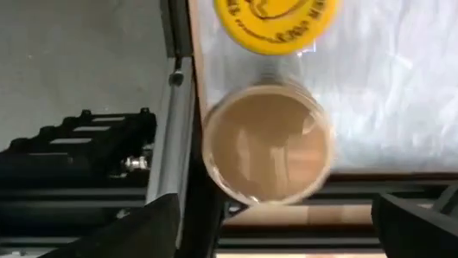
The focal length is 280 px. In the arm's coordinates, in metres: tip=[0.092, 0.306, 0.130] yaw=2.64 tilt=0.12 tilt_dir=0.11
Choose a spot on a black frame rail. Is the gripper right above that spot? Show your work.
Black frame rail: pixel (187, 103)
Where the gripper would land: (279, 109)
Offset right in the picture ≈ -0.075 m
Offset up in the picture ≈ 0.006 m
Picture right, in the arm's axes = (cos(yaw), sin(yaw)) = (cos(2.64), sin(2.64)) = (-0.877, 0.481)
Picture up, in the arm's axes = (-sin(yaw), cos(yaw)) = (-0.481, -0.877)
Move = offset right × picture right + offset up × picture up = -0.075 × (-0.877, 0.481) + 0.006 × (-0.481, -0.877) = (0.063, -0.041) m
Goal = tip + move = (0.092, 0.306) + (0.063, -0.041) = (0.155, 0.265) m
Length of the move = √(0.063² + (-0.041)²) = 0.075 m
Lined up (within 0.02 m)? 0.075 ≥ 0.02, so no
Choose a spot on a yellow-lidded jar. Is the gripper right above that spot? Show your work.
Yellow-lidded jar: pixel (271, 21)
Where the gripper would land: (279, 109)
Offset right in the picture ≈ -0.006 m
Offset up in the picture ≈ 0.065 m
Picture right, in the arm's axes = (cos(yaw), sin(yaw)) = (cos(2.64), sin(2.64)) = (-0.877, 0.481)
Picture up, in the arm's axes = (-sin(yaw), cos(yaw)) = (-0.481, -0.877)
Move = offset right × picture right + offset up × picture up = -0.006 × (-0.877, 0.481) + 0.065 × (-0.481, -0.877) = (-0.026, -0.060) m
Goal = tip + move = (0.092, 0.306) + (-0.026, -0.060) = (0.066, 0.246) m
Length of the move = √((-0.026)² + (-0.060)²) = 0.065 m
Lined up (within 0.02 m)? 0.065 ≥ 0.02, so no
